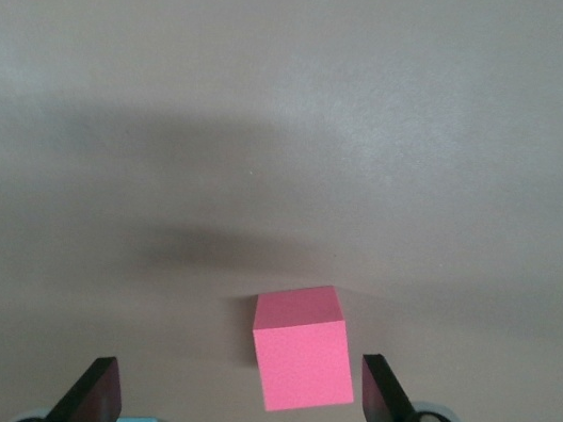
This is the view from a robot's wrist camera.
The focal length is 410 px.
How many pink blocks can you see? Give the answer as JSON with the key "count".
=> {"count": 1}
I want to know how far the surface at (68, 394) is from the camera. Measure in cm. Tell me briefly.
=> Close to 11.9 cm.
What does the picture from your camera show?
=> It shows a pink block on a plain grey surface, with my two dark gripper fingers at the bottom edge and a bit of something light blue near the left one.
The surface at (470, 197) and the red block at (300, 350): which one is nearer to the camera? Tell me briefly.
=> The red block at (300, 350).
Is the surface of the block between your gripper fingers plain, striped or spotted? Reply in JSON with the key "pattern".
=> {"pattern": "plain"}
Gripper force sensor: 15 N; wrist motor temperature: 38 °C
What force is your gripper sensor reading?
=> 15 N
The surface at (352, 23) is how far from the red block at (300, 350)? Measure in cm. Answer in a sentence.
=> My estimate is 22.0 cm.
